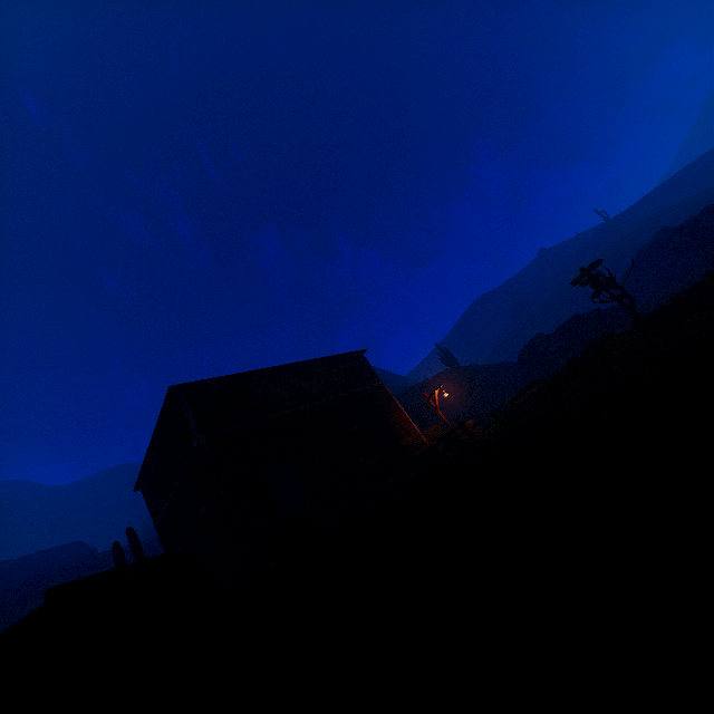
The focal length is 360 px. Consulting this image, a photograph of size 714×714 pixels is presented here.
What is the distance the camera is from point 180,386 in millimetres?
12578

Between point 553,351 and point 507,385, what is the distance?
8.14m

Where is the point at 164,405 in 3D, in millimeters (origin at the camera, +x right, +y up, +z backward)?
(-6991, -1763, -12969)

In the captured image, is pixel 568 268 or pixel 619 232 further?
pixel 568 268

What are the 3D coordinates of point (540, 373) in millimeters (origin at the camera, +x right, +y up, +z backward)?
(15085, -1330, -29344)

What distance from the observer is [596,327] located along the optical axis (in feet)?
88.9

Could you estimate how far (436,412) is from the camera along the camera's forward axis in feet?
60.7

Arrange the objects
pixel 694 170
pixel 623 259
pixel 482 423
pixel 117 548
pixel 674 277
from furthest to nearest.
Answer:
pixel 694 170 > pixel 623 259 > pixel 674 277 > pixel 482 423 > pixel 117 548

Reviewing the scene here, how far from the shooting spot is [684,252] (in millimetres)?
34531

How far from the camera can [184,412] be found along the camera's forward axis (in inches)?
487

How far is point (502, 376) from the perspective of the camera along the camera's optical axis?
38.3 metres

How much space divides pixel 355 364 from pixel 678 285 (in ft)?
86.3

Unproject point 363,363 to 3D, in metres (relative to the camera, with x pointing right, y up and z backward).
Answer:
(0.33, -0.33, -19.48)

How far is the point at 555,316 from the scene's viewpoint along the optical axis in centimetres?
6016

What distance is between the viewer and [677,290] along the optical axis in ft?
84.7

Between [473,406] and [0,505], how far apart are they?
98.8 meters

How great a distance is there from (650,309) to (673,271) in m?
16.0

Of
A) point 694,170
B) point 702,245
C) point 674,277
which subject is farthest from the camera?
point 694,170

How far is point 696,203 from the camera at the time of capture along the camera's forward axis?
52.5m

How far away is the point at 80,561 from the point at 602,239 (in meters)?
98.4

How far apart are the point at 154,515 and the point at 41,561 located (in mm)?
41090

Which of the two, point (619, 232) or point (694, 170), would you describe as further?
point (694, 170)
